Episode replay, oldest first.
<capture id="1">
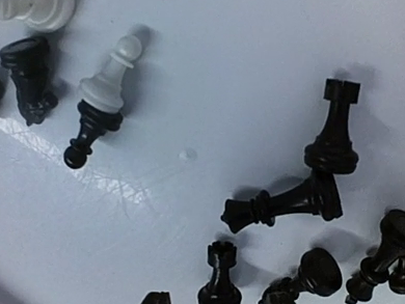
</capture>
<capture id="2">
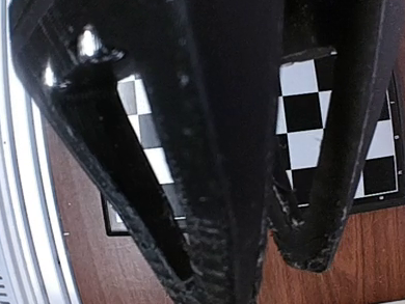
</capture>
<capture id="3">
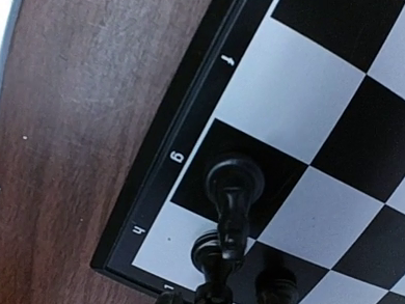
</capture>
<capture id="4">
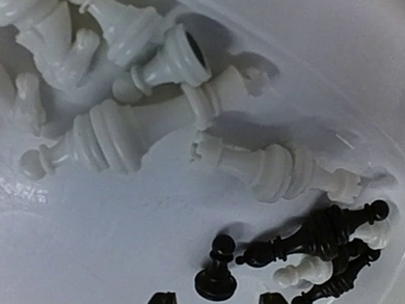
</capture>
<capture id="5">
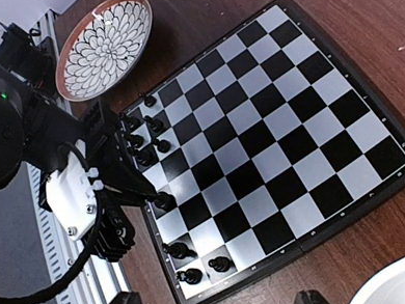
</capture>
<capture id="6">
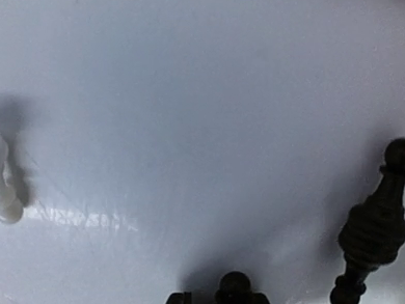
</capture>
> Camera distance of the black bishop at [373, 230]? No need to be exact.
Approximately 3 inches.
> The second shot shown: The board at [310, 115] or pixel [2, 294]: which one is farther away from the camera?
Pixel [2, 294].
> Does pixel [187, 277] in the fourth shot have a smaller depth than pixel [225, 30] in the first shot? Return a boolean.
False
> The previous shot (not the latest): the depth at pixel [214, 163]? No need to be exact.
Approximately 15 inches.
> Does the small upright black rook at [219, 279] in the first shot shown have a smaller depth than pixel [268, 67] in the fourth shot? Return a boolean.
False
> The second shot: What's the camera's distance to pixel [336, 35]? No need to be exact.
Approximately 3 inches.
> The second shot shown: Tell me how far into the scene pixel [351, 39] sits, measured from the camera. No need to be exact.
Approximately 3 inches.
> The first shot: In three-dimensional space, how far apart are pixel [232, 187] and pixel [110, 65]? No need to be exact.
Approximately 2 inches.
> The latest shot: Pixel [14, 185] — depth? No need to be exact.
Approximately 3 inches.
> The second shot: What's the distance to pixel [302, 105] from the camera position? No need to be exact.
Approximately 11 inches.
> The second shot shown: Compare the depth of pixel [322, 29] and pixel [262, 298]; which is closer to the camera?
Pixel [322, 29].
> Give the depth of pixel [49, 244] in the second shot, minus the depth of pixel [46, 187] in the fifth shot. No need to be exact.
3 inches.
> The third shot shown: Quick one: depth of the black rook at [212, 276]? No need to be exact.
Approximately 4 inches.
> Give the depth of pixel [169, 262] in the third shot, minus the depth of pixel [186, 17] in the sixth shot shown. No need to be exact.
2 inches.
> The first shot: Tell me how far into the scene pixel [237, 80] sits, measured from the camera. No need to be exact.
Approximately 4 inches.
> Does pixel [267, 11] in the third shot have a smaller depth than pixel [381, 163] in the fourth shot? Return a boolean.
True
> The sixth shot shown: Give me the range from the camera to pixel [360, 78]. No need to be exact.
Approximately 3 inches.
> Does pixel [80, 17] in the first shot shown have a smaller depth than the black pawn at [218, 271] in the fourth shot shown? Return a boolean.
True
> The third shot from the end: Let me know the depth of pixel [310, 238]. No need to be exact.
Approximately 5 inches.
